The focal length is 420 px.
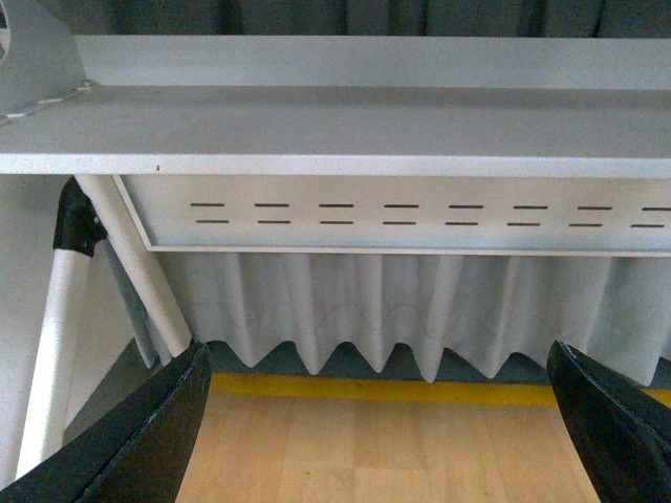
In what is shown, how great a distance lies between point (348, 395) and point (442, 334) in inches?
8.50

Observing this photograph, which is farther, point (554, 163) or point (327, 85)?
point (327, 85)

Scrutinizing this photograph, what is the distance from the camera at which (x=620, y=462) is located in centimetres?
7.7

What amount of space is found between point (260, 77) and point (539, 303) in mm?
583

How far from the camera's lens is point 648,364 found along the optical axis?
0.655 meters

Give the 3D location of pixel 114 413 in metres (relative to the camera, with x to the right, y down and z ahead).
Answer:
(-0.039, 0.027, 0.072)

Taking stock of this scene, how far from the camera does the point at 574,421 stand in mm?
88

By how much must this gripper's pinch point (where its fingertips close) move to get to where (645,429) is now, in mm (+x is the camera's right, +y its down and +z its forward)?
(44, 8, -31)

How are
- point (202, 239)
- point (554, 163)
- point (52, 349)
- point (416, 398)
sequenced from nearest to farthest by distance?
point (554, 163) < point (52, 349) < point (202, 239) < point (416, 398)

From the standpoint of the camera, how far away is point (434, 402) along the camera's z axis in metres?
0.776

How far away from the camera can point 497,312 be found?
28.51 inches

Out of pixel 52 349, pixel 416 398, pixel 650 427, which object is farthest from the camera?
pixel 416 398

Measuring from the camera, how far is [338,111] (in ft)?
1.524

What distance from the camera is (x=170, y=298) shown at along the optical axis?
66.3 cm

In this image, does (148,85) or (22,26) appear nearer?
(22,26)

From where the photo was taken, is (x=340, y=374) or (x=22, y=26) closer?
(x=22, y=26)

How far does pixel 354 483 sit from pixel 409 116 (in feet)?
1.785

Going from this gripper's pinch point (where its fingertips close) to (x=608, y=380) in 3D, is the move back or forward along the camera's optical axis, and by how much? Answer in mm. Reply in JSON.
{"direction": "back", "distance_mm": 20}

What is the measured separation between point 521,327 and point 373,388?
0.976 feet

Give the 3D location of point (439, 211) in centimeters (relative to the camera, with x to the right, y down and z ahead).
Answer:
(14.2, -6.3, 56.9)

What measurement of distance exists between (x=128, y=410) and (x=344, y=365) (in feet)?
2.532

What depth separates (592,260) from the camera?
0.639 metres

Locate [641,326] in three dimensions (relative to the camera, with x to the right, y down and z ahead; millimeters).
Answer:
(496, 112, 672)

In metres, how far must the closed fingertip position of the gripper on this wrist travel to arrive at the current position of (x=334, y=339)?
0.718

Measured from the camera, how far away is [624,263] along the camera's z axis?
66.2 centimetres

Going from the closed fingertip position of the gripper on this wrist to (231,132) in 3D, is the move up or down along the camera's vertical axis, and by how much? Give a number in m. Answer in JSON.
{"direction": "up", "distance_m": 0.143}
